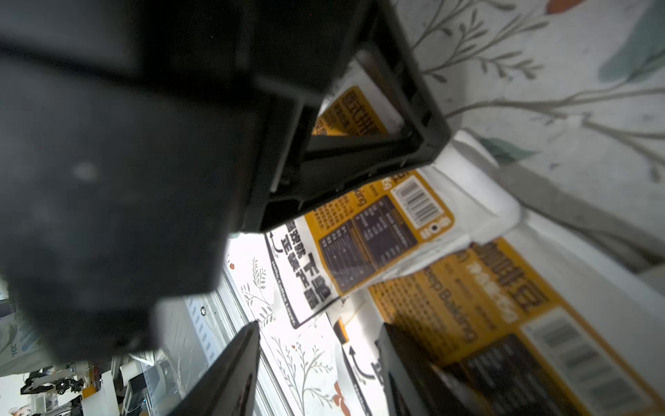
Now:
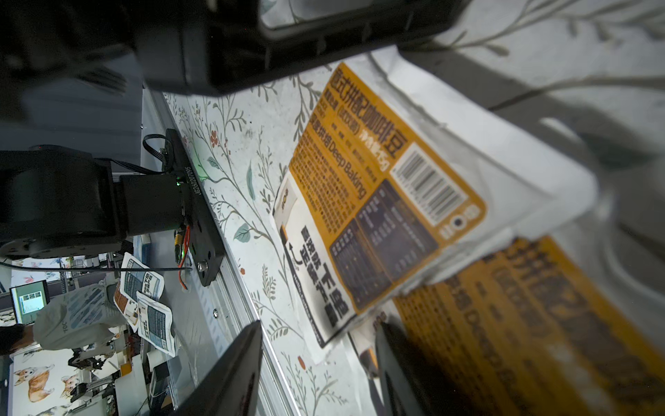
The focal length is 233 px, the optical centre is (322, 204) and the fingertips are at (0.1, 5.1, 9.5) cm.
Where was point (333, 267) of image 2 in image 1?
[320, 257]
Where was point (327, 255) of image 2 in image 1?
[315, 246]
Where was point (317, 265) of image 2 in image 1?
[301, 254]
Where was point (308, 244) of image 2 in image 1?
[292, 235]
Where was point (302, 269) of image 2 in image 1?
[282, 256]
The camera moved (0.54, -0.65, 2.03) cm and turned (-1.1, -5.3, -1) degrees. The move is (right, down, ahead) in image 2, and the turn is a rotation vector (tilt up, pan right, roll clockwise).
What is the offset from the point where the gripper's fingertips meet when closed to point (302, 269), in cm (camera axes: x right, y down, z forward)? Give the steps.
Match in image 1: (282, 256)
Lens distortion: small
With the camera's turn undone = (282, 256) rotated by (1.1, 5.3, 1) degrees = (303, 250)
Parallax in y = 250 - 269 = -19 px
Pixels from centre = 250 - 204 = 46 px
Depth = (focal length * move down - pixels from centre * move ahead) / parallax = (233 * (-0.65) - 46 * 2.03) / (-19) = (-151.45 - 93.38) / (-19) = -244.83 / (-19) = 12.9 cm
Right of the camera: about -1.1 cm
Down from the camera: about 3.3 cm
Offset = (right, down, depth) - fingertips = (-1.1, 3.3, 12.9) - (0.1, 5.1, 9.5) = (-1.2, -1.8, 3.4) cm
Between the fingers? no
